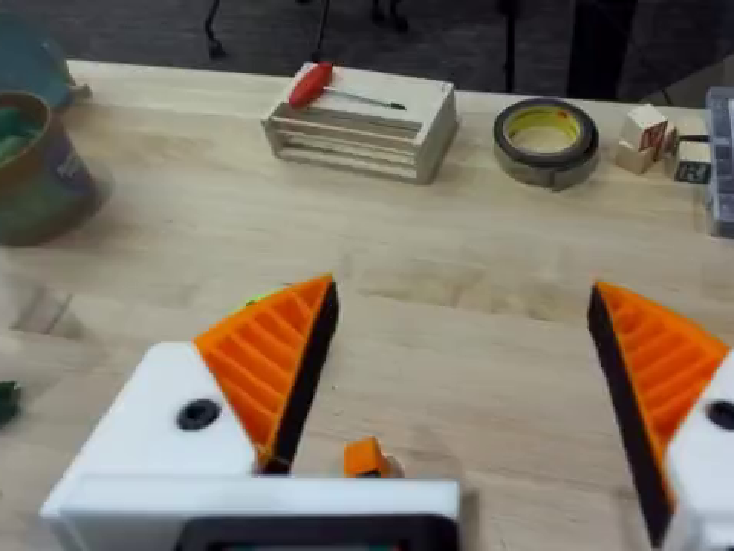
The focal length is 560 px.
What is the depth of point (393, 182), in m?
0.599
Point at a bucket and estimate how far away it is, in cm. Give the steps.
Pixel: (22, 201)
Edge pixels: (26, 94), (26, 244)
Size in the image = 244 - 94 = 150 px
True size: about 15.2 cm
Depth = focal length * true size / size in the image = 560 * 15.2 / 150 = 56.7 cm
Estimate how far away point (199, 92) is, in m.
0.722
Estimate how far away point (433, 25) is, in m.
2.450
